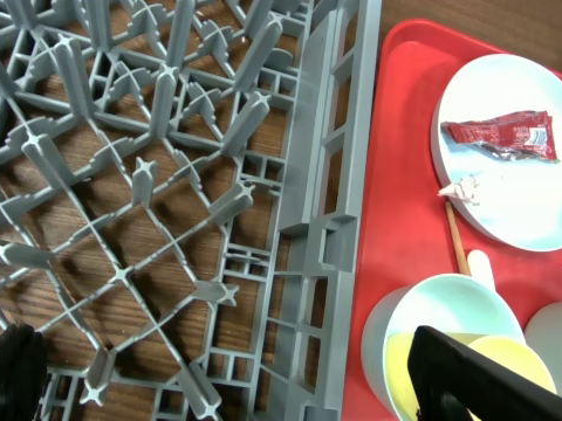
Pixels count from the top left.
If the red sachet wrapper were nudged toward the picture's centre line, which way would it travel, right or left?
left
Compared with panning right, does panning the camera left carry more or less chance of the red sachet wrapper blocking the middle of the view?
less
